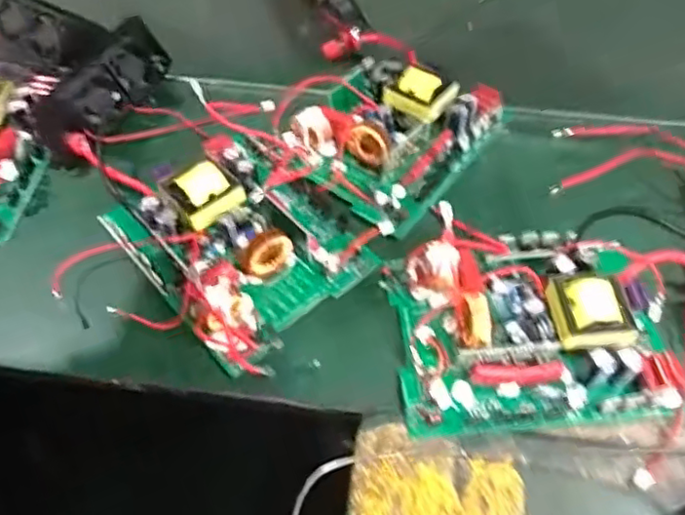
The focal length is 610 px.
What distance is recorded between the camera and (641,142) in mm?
476

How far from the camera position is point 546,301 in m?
0.383

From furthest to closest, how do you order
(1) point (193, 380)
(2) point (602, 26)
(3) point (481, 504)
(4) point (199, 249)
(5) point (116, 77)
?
(2) point (602, 26) → (5) point (116, 77) → (4) point (199, 249) → (1) point (193, 380) → (3) point (481, 504)

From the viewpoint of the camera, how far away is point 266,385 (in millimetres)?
383

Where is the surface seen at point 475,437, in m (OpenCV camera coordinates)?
(0.078, 0.105, 0.356)

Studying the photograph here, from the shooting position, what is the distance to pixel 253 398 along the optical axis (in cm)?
38.1

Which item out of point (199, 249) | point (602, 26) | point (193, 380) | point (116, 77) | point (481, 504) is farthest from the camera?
point (602, 26)

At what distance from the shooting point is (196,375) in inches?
15.23

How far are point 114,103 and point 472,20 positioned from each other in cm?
48.2

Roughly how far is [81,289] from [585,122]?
415mm

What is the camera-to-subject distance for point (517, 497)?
33.9cm

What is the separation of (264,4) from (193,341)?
0.416m

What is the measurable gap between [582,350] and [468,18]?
53.8 cm

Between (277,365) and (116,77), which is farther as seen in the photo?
(116,77)

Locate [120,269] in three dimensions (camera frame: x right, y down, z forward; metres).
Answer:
(-0.152, 0.008, 0.423)

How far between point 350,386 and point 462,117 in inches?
9.24

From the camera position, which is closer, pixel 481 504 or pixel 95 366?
pixel 481 504

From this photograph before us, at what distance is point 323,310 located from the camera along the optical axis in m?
0.408

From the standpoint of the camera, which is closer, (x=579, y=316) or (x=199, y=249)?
(x=579, y=316)

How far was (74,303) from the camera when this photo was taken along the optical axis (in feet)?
1.370

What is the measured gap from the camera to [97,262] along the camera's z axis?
42.5 cm

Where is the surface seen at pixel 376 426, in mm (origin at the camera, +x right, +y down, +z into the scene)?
(20, 100, 362)

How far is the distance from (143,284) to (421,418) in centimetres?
20.5
